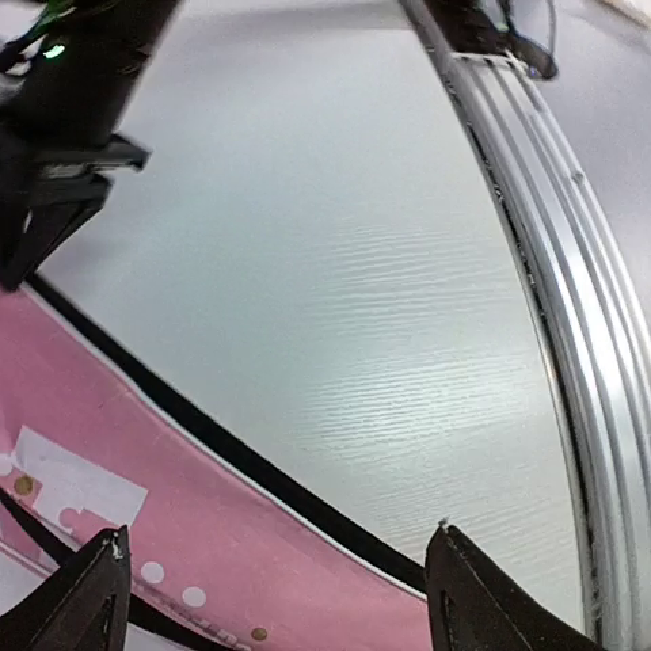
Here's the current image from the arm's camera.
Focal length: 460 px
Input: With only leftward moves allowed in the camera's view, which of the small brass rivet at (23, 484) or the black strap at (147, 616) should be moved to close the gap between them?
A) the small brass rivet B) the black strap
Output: B
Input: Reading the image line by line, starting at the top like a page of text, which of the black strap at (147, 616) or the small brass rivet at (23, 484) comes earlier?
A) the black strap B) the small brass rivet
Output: B
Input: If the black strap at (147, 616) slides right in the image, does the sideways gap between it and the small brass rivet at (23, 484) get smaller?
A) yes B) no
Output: B
